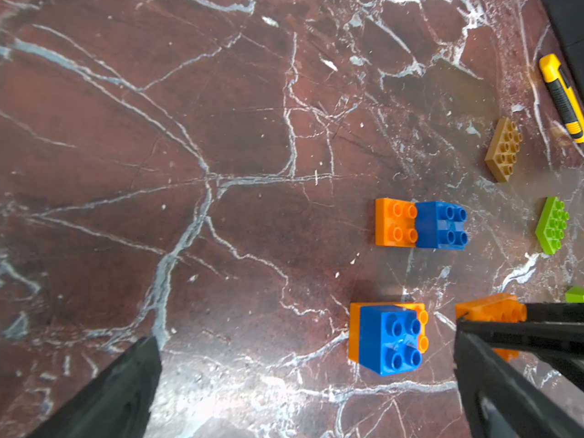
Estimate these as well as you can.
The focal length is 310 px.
(1) Would the orange lego brick near [396, 213] get closer to the centre if the camera's view shifted left?
Solution: No.
(2) As the wrist camera sees it, which direction, left or right, brings the gripper toward contact with the orange lego brick near [396, 213]?
Solution: Right.
(3) In photo terms, if a rope tied to the small blue lego brick near [442, 217] is pulled leftwards, does the small blue lego brick near [442, 217] move toward the centre or away from the centre?
Solution: Toward the centre.
